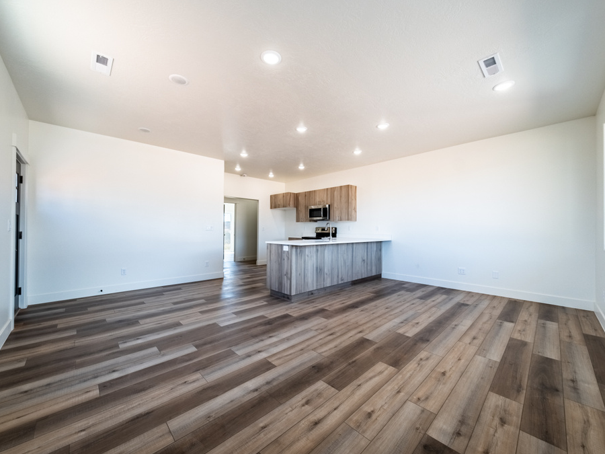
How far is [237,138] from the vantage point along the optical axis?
428 cm

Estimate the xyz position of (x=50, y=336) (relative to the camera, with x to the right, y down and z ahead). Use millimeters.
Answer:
(-2680, 1163, 2651)

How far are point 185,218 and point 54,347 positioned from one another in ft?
10.2

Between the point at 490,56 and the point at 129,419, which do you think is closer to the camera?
the point at 129,419

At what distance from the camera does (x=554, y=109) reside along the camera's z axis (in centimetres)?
324

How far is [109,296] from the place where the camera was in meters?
4.18

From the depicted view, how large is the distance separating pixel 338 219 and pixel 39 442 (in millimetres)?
5753

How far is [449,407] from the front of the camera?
1.60 metres

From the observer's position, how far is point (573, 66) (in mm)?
2371

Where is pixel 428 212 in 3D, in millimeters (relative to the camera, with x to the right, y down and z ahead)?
(2568, -301, 5049)

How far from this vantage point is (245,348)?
238 centimetres

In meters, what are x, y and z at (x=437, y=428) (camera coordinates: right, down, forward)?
(0.78, 1.17, 1.44)

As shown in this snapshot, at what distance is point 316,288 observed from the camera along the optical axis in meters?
4.41

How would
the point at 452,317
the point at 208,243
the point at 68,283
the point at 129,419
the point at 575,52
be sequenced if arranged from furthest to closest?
the point at 208,243, the point at 68,283, the point at 452,317, the point at 575,52, the point at 129,419

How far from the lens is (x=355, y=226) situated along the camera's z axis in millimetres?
6403

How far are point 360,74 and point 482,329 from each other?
10.2ft

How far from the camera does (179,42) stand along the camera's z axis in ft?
6.95

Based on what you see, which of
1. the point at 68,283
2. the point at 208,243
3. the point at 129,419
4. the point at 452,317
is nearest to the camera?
the point at 129,419

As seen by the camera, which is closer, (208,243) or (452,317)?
(452,317)

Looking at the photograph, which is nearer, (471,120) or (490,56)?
(490,56)

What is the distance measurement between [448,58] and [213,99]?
2.53 meters

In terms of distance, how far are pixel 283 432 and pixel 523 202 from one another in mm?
4737

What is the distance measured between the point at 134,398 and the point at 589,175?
18.9ft
